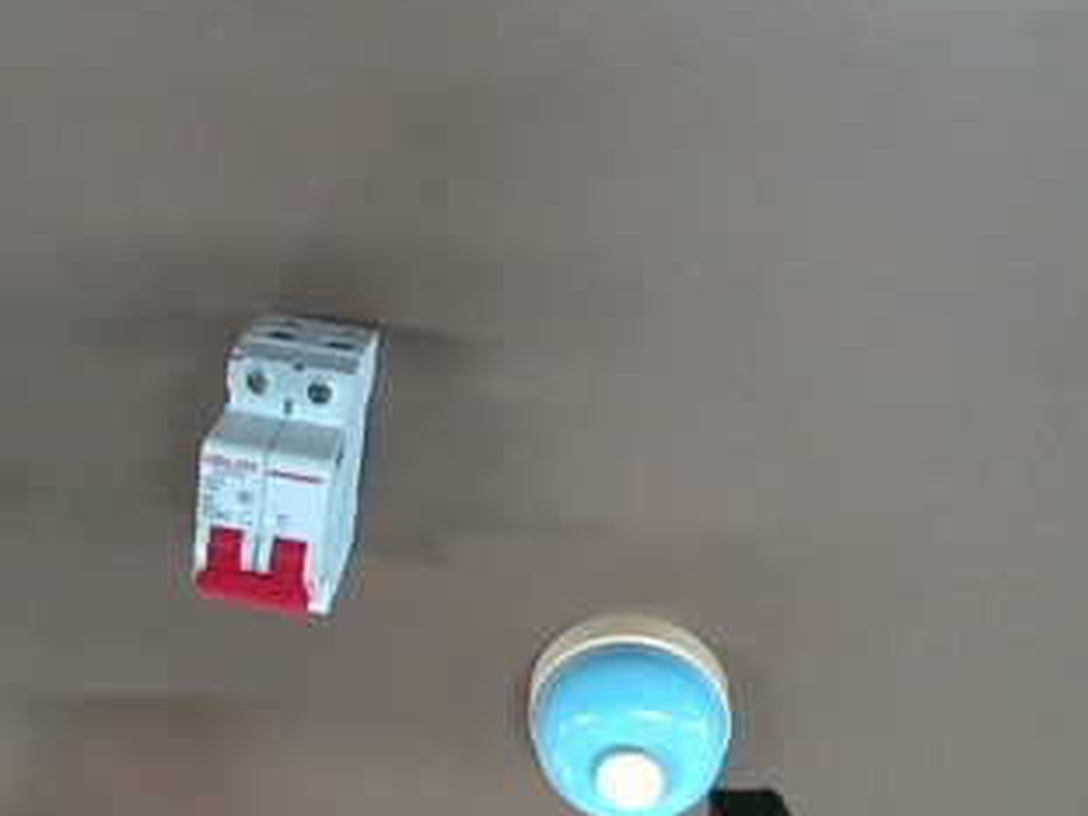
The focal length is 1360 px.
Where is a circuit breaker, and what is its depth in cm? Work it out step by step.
Location: (288, 467)
Edge pixels: (261, 607), (300, 319)
Span in the image = sqrt((300 - 261)^2 + (607 - 319)^2) = 291 px
Physical span: about 8.5 cm
Distance from the camera = focal length * physical span / span in the image = 1360 * 8.5 / 291 = 39.7 cm
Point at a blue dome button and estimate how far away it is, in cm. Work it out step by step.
Location: (627, 726)
Edge pixels: (528, 735), (729, 707)
Span in the image = sqrt((729 - 528)^2 + (735 - 707)^2) = 203 px
Physical span: about 6.2 cm
Distance from the camera = focal length * physical span / span in the image = 1360 * 6.2 / 203 = 41.5 cm
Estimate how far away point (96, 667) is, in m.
0.473
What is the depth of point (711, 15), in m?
0.368
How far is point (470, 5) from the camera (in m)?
0.377
